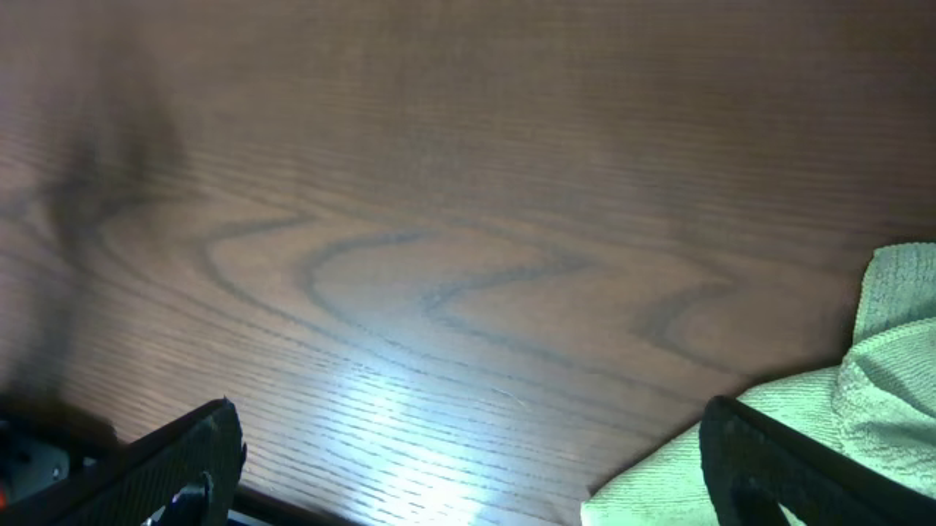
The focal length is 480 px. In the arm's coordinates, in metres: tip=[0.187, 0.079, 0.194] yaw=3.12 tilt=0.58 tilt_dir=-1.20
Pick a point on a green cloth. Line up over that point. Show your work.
Green cloth: at (859, 403)
Spot straight below the gripper: (547, 350)
Offset right in the image ≈ 0.154 m
Offset up in the image ≈ -0.021 m
Image right, in the arm's axes = (cos(yaw), sin(yaw)) = (cos(3.12), sin(3.12)) = (-1.000, 0.022)
Image up, in the arm's axes = (-sin(yaw), cos(yaw)) = (-0.022, -1.000)
Move = offset right * image right + offset up * image up = 0.154 * (-1.000, 0.022) + (-0.021) * (-0.022, -1.000) = (-0.154, 0.024) m
Goal = tip + move = (0.187, 0.079) + (-0.154, 0.024) = (0.033, 0.103) m
Distance to move = sqrt((-0.154)^2 + 0.024^2) = 0.156 m
Lined up before the move (within 0.02 m)? 0.156 >= 0.02, so no
